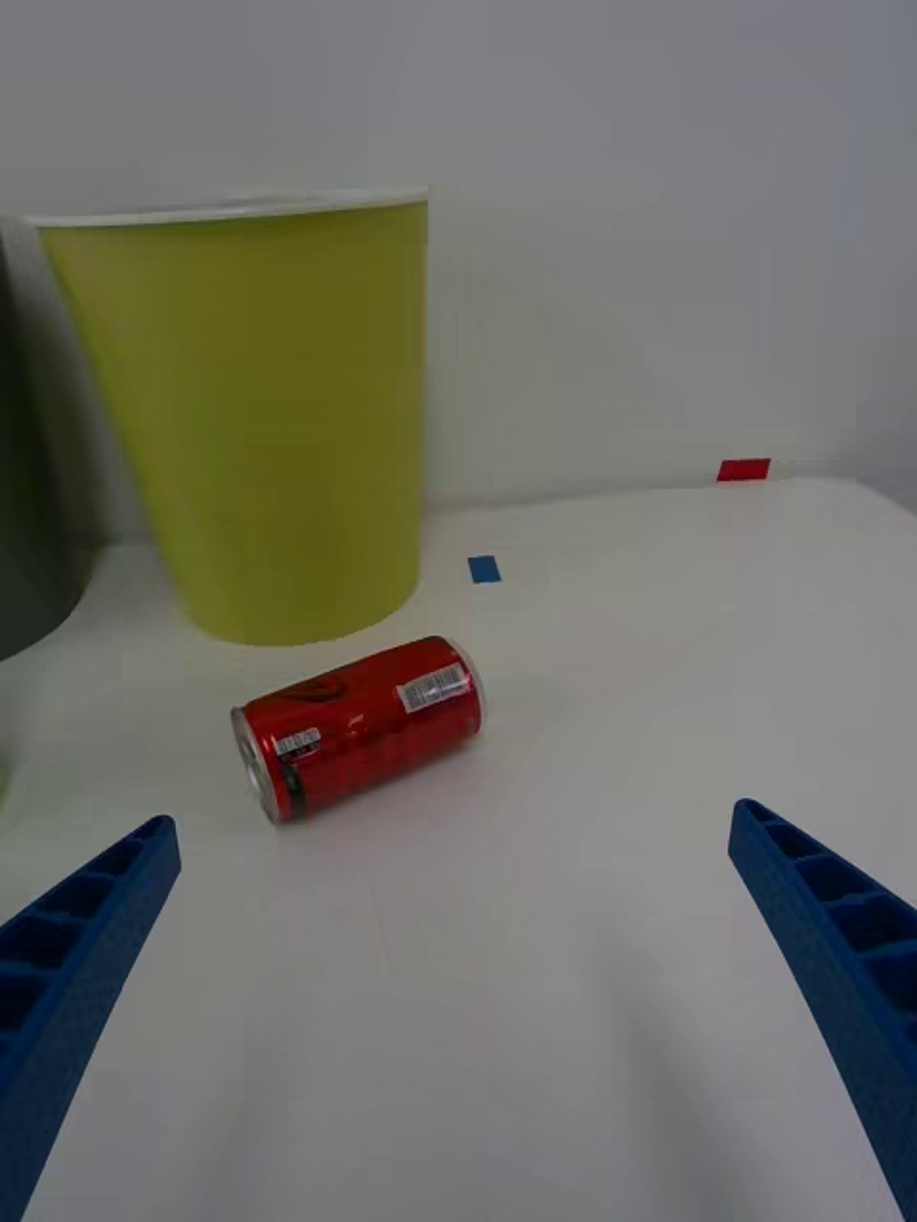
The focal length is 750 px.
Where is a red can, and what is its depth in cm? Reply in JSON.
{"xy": [362, 726], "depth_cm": 31.5}
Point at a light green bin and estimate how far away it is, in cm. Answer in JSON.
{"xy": [268, 411], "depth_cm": 36.5}
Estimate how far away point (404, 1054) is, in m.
0.24
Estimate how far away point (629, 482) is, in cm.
61.9
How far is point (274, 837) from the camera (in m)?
0.32
